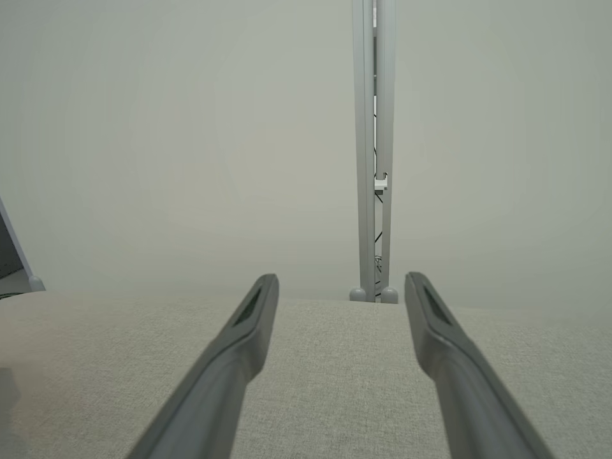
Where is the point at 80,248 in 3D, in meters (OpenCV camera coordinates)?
(-0.613, 0.054, 0.909)

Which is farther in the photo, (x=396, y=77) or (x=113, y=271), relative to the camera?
(x=113, y=271)

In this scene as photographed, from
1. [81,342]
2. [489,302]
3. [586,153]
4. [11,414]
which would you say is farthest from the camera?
[489,302]

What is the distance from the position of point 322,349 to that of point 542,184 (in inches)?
21.04

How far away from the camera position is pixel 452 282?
2.196 ft

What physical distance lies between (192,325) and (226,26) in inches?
21.98

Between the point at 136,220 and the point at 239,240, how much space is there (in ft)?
0.902

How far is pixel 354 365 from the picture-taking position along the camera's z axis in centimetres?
29.4

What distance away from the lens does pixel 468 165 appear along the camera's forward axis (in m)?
0.592

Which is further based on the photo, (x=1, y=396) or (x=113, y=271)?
(x=113, y=271)

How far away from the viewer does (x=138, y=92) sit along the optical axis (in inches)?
28.58

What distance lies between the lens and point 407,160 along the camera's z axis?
0.625m

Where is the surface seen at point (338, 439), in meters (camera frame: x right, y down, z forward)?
(0.023, 0.156, 0.219)

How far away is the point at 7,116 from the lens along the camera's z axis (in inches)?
32.80

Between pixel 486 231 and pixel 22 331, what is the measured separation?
0.775 meters

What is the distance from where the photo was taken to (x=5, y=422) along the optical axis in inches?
10.55

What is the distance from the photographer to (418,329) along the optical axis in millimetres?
84

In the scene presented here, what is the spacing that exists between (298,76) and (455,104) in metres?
0.301

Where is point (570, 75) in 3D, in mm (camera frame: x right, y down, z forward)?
(447, -263, 501)

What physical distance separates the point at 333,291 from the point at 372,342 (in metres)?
0.417

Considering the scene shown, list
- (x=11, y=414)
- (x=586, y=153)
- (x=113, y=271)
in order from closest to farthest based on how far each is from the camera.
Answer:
(x=11, y=414) → (x=586, y=153) → (x=113, y=271)

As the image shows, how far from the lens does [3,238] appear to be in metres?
1.643

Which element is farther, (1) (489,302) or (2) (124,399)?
(1) (489,302)
